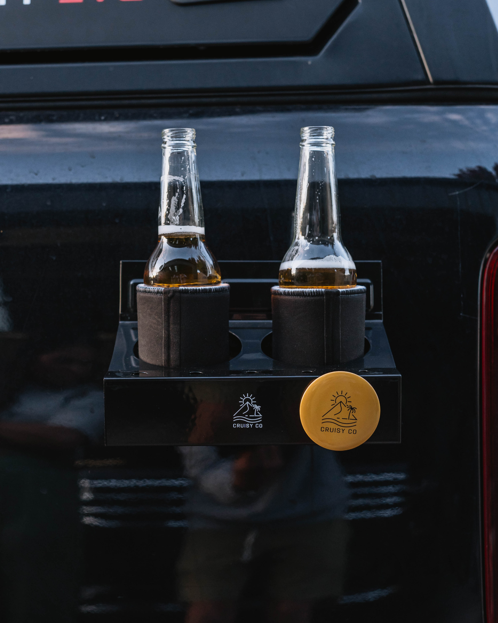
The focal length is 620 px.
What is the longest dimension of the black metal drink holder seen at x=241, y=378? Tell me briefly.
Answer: Estimated 21.7 cm.
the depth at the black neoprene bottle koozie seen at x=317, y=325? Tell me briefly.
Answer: 48.3 cm or so.
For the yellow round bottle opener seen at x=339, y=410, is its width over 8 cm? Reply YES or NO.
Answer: NO
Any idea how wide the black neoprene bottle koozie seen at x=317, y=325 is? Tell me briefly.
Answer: Looks like 7.1 cm.
